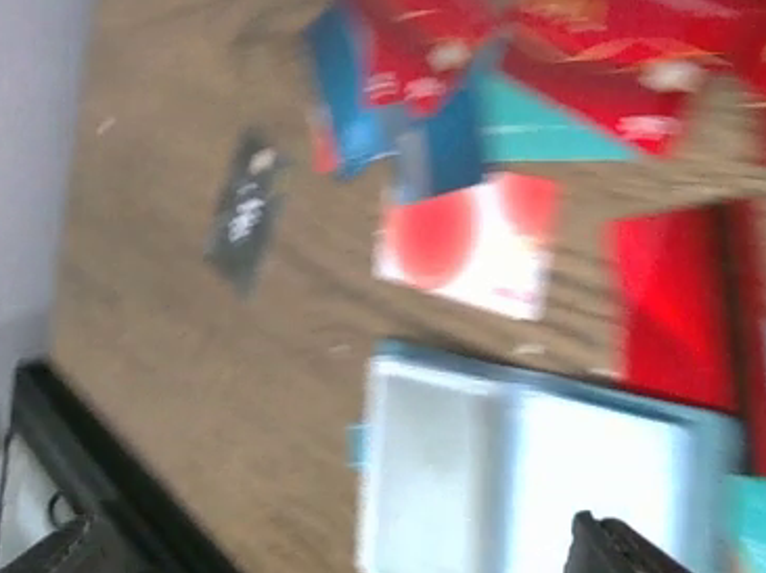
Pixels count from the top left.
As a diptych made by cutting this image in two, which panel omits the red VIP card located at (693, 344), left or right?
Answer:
left
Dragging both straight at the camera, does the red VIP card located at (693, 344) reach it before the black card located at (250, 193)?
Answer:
yes
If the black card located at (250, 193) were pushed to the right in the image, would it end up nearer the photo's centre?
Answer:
yes
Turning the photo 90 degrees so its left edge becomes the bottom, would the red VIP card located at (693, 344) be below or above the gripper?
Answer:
above
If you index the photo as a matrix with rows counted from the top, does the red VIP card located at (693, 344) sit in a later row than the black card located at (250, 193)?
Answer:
yes
